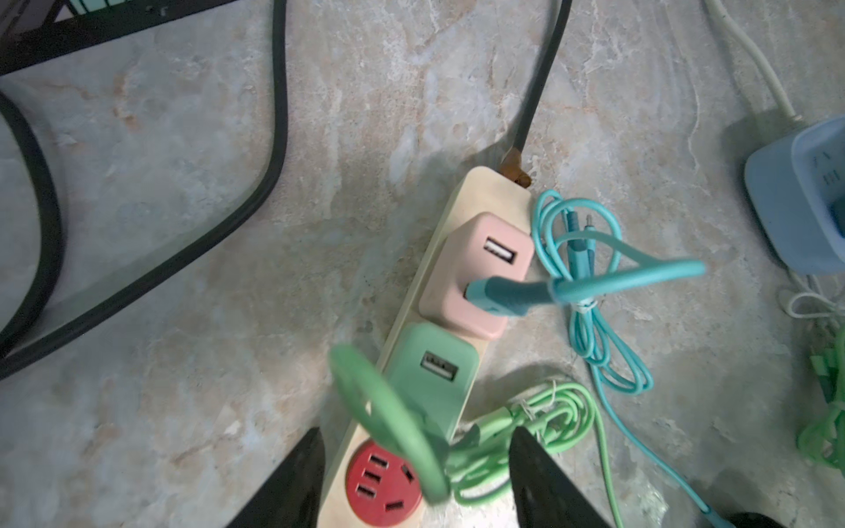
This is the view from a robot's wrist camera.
In the end effector's frame, what displacement reaches the pink adapter seen at column 475, row 274?
Right: 24 mm, up: 31 mm and forward: 47 mm.
which way to nudge the arm for the beige power strip seen at column 484, row 192, left or right
Right.
Along the approach direction, how far is the beige power strip seen at column 484, row 192 past the fingertips?
~105 mm.
What lateral offset separates the green adapter seen at column 435, row 374 from the gripper's fingertips?
Right: 7 mm.
how much further forward from the fingertips to the green adapter seen at column 435, row 374
~29 mm.
Looking through the wrist camera, do I go up or down to face the beige power strip seen at column 484, row 192 head-on?
Up.
